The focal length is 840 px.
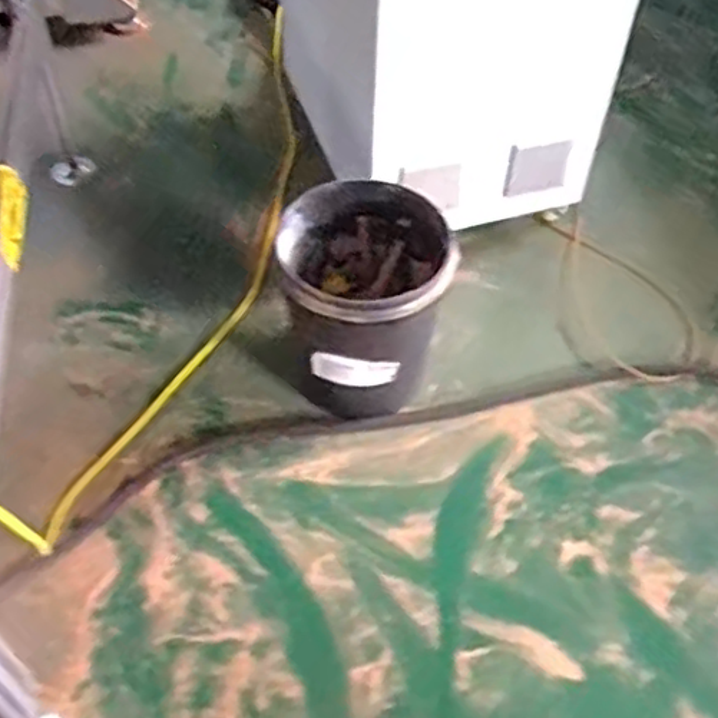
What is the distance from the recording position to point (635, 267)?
6.243 ft

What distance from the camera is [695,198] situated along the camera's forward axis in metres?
1.99

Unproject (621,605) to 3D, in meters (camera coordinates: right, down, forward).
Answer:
(0.434, 0.404, 1.432)

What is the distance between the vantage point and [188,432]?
163.8 centimetres

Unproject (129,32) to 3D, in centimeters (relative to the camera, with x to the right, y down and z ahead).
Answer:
(-65.3, -93.2, 233.2)

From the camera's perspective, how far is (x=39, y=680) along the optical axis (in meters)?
1.42

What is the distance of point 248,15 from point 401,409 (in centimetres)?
133.7

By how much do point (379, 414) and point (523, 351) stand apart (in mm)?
332

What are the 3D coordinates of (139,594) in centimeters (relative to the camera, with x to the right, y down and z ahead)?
(-36.4, 38.6, 143.9)

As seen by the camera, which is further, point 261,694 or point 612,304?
point 612,304

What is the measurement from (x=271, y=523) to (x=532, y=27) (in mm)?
1008

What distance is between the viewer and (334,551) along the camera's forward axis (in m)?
1.49

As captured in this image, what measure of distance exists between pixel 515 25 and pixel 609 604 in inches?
40.04

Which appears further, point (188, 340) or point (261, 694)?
point (188, 340)

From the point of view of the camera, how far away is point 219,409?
1.67m

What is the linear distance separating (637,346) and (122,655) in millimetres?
1144

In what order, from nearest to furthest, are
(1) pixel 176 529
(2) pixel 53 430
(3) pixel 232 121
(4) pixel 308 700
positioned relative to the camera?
1. (4) pixel 308 700
2. (1) pixel 176 529
3. (2) pixel 53 430
4. (3) pixel 232 121

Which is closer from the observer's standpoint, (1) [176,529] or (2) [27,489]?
(1) [176,529]

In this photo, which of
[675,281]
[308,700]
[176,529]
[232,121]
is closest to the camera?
[308,700]

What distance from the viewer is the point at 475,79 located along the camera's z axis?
153.6 centimetres

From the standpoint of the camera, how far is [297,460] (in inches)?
63.11

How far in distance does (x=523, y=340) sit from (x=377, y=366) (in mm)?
367

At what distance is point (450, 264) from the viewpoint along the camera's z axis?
143.8 cm
